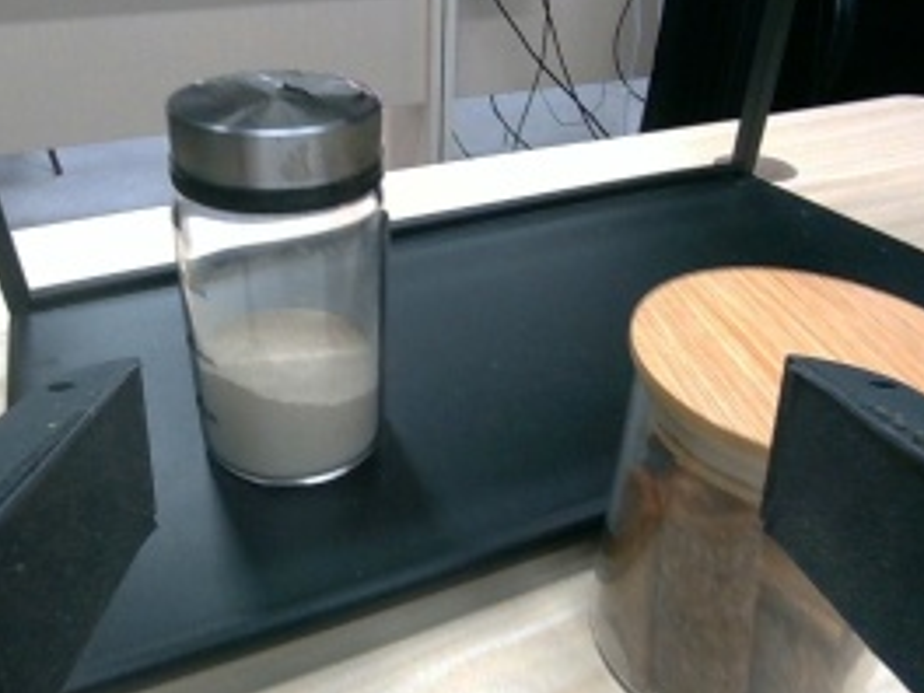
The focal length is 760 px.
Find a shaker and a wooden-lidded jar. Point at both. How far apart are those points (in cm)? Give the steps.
Shaker: pixel (278, 134), depth ≈ 17.0 cm
Wooden-lidded jar: pixel (729, 649), depth ≈ 15.5 cm
Offset across the image ≈ 14.5 cm
Depth offset = 17.0 - 15.5 = 1.5 cm
Straight-line distance = √(offset across the image² + depth offset²) = √(14.5² + 1.5²) = 14.6 cm
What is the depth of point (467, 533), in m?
0.213
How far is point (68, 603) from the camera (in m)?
0.076
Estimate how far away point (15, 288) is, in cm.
30.8
